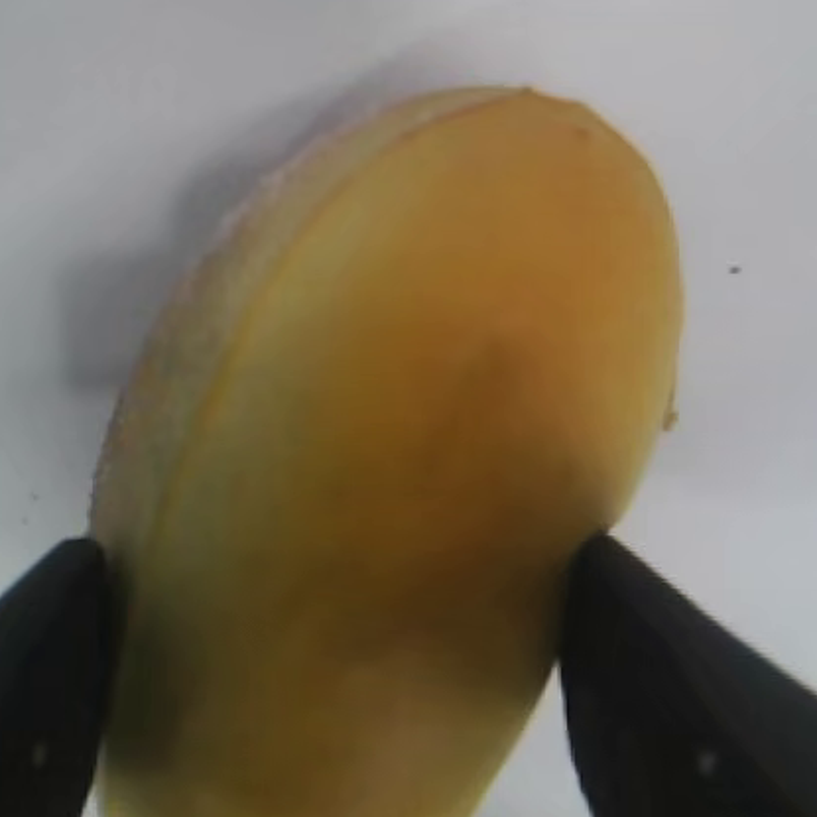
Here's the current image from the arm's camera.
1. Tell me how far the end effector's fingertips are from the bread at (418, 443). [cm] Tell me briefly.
The straight-line distance between the gripper tips and the bread at (418, 443) is 3.2 centimeters.
